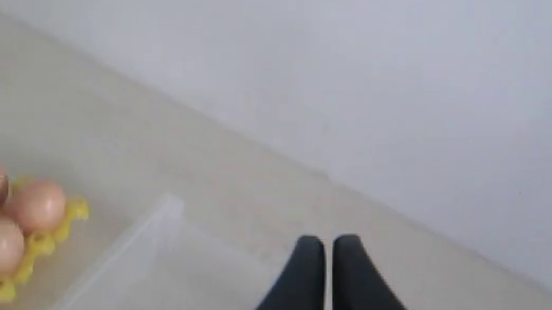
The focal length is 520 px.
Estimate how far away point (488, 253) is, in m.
0.612
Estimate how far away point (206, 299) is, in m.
0.490
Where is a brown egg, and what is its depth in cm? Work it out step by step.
Position in the image: (36, 206)
Opposite edges: (23, 187), (56, 226)
Span in pixels = sqrt((56 - 23)**2 + (226 - 187)**2) = 51 px
Physical span ~ 4.4 cm
Distance from the camera = focal length * physical span / span in pixels = 520 * 4.4 / 51 = 44.9 cm
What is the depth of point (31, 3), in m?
0.695
